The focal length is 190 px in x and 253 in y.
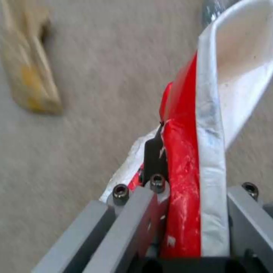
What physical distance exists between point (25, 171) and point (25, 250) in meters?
0.073

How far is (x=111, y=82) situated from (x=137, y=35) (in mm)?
102

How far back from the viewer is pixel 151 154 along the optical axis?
0.375 feet

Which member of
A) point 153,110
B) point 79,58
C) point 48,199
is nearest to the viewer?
point 48,199

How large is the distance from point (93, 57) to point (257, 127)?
0.908 feet

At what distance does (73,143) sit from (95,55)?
13.8 centimetres

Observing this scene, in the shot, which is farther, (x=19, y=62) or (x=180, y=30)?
(x=180, y=30)

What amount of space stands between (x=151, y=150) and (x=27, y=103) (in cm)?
23.1

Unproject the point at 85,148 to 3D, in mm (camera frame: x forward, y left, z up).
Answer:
(248, 66, -11)

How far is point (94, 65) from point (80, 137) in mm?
113

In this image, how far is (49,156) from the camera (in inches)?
9.71

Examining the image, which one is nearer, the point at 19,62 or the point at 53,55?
the point at 19,62

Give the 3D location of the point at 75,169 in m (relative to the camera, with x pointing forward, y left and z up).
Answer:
(0.236, 0.074, -0.031)

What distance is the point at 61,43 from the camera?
0.352 meters

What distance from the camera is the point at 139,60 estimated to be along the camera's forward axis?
31.9 cm

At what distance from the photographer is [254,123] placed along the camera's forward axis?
0.247 m

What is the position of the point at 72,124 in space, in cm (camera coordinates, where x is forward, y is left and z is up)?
(26.7, 8.8, 1.2)

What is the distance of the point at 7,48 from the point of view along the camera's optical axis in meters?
0.257

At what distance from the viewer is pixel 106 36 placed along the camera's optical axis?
354 mm

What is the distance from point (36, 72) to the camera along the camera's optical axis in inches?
10.24

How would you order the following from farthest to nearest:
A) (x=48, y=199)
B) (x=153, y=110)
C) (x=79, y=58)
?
(x=79, y=58), (x=153, y=110), (x=48, y=199)

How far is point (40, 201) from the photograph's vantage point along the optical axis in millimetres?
221
